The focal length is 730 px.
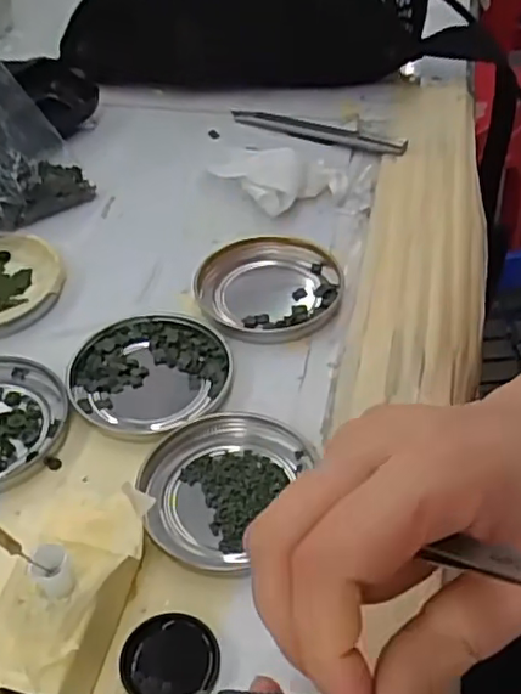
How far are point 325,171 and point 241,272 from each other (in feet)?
0.306

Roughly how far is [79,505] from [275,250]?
0.207 metres

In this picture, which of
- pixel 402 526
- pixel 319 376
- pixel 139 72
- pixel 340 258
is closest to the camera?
pixel 402 526

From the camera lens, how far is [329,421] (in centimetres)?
34.5

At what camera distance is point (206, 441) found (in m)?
0.331

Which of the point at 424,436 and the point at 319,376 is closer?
the point at 424,436

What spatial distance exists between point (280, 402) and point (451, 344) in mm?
95

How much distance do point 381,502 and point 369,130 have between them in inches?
15.28

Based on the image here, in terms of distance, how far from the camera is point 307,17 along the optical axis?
1.919 feet

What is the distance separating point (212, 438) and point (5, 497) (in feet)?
0.312

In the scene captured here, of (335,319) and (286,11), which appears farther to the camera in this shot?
(286,11)

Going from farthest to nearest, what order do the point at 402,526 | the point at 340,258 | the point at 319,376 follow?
the point at 340,258
the point at 319,376
the point at 402,526

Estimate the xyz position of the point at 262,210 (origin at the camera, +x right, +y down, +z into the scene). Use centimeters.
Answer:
(0.1, -8.0, 45.0)

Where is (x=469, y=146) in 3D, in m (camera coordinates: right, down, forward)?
(0.137, -0.129, 0.497)

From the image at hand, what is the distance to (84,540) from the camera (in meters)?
0.265

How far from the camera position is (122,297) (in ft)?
1.644

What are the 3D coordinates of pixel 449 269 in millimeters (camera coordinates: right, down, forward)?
(105, -42, 413)

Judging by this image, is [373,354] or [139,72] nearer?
[373,354]

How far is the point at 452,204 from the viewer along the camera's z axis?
45.6 cm

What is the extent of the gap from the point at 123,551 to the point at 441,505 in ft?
0.429

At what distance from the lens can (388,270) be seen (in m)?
0.410

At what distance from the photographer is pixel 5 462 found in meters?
0.333

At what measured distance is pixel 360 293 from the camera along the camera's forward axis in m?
0.398
